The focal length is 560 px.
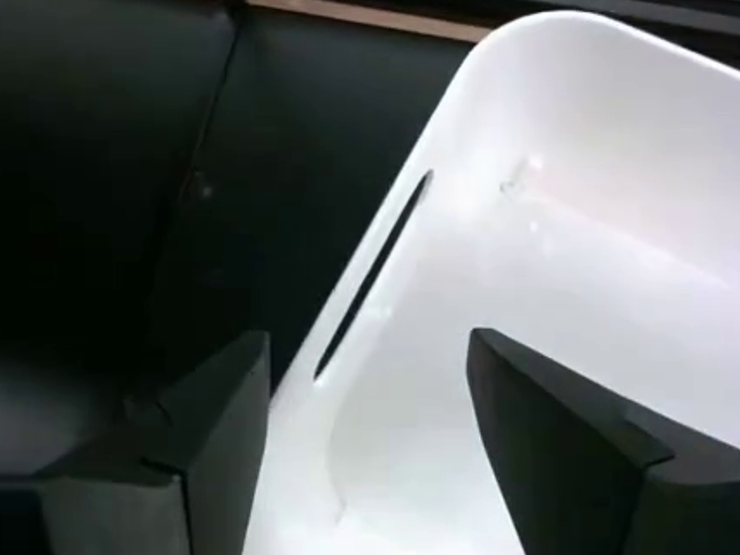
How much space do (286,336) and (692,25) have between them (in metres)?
0.18

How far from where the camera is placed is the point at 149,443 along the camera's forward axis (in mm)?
62

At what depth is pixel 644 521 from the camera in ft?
0.21

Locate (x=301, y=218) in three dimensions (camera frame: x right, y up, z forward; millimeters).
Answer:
(-26, 22, 211)

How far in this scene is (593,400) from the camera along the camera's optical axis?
80 millimetres

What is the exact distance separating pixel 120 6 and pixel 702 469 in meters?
0.27

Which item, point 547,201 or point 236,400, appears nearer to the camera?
point 236,400

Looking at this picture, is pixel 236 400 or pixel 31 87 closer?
pixel 236 400

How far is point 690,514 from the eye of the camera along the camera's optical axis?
0.06 metres

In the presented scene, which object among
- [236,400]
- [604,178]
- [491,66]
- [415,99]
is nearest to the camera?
[236,400]

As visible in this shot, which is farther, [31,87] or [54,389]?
[31,87]

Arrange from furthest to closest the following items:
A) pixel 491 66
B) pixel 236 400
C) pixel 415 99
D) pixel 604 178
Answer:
pixel 415 99 > pixel 604 178 > pixel 491 66 > pixel 236 400

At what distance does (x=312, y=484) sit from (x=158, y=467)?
0.14 m

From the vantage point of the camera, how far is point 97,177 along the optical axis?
220 mm

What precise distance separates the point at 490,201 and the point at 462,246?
19 mm

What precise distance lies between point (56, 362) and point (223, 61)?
136 millimetres

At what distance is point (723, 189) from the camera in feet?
0.60

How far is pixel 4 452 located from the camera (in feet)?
0.64

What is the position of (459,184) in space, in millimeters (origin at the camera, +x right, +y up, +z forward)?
(30, 32, 198)

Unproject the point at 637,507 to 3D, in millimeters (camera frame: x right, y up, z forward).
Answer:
(29, -25, 64)

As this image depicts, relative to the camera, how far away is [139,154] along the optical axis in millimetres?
221

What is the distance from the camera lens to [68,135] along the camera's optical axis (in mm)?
225
